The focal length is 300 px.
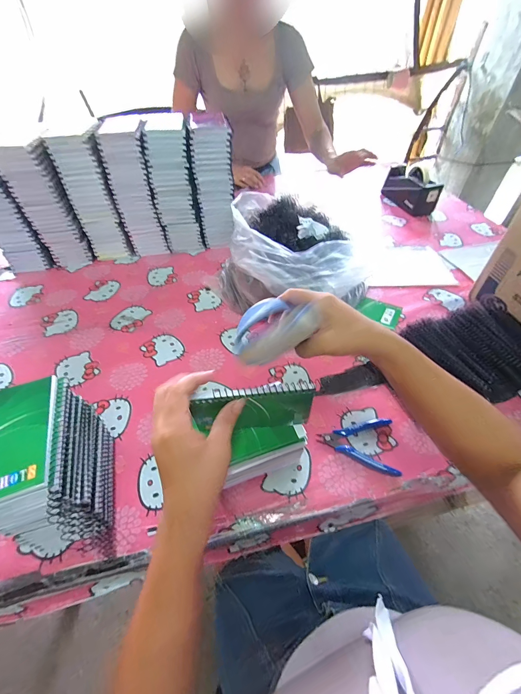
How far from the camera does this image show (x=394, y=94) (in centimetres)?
167.2

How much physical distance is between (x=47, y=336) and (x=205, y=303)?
340mm

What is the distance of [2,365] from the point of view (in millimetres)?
577

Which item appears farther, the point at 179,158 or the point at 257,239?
the point at 179,158

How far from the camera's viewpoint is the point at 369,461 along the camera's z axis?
42.9 cm

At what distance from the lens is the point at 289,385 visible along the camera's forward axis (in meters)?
0.53

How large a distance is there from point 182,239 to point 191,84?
0.63 meters

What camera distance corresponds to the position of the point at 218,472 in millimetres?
254

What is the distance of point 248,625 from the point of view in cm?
43.5

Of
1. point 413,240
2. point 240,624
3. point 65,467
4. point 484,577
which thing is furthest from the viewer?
point 484,577

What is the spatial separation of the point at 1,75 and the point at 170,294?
2.00m

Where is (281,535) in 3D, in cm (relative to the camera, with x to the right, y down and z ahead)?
(3.2, 28.4, 44.4)

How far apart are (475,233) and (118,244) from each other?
3.380 feet

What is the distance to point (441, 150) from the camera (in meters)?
2.02

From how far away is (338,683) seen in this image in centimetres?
20.2

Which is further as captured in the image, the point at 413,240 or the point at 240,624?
the point at 413,240

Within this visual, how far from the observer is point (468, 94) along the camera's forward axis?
5.614ft

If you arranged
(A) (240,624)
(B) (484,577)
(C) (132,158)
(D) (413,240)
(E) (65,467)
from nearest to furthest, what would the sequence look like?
(E) (65,467)
(A) (240,624)
(C) (132,158)
(D) (413,240)
(B) (484,577)

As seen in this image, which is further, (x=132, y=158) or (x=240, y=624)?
(x=132, y=158)

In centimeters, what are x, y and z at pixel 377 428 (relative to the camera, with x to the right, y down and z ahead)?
(18.8, 13.2, 47.6)

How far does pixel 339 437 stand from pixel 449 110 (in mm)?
2402

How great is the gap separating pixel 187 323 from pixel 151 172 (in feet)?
1.20

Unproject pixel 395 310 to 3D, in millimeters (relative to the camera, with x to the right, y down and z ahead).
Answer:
(299, -81, 656)
